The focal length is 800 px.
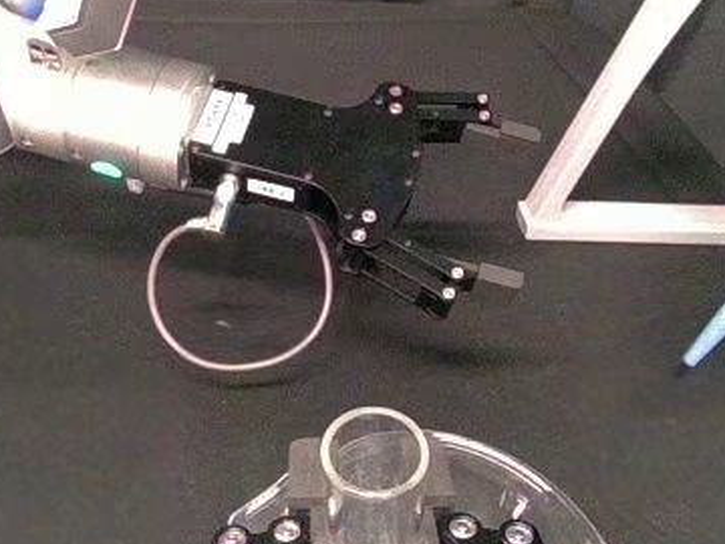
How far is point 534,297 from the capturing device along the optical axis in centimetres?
46.0

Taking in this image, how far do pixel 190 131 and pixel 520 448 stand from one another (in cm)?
20.9

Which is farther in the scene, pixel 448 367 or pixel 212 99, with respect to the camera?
pixel 448 367

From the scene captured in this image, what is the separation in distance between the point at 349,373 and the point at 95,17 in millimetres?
209

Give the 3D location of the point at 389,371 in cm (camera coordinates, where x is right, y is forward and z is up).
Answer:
(1.3, 40.4, -4.9)

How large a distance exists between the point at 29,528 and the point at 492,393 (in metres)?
0.220

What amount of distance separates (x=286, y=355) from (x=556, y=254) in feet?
0.648

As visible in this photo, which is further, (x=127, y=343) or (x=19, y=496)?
(x=127, y=343)

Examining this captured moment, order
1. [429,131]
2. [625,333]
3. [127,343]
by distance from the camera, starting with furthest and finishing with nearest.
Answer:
[625,333] > [127,343] > [429,131]

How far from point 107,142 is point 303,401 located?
151 mm

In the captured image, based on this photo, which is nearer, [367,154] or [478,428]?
[367,154]

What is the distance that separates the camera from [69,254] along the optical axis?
0.437 meters

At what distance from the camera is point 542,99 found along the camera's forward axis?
2.082 ft

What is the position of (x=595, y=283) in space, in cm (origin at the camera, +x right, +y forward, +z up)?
(13.5, 47.6, -0.6)

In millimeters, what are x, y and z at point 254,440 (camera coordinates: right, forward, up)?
(-49, 363, -76)

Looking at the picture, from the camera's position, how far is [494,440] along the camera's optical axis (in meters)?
0.382

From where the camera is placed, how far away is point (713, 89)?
2.749ft

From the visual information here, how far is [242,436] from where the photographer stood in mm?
363

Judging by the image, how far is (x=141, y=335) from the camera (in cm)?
39.9

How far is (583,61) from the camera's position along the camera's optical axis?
2.282 feet

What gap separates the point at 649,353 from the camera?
43.8 cm

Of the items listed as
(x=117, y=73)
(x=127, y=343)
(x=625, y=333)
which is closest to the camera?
(x=117, y=73)

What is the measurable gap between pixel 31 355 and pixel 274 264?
0.139 m
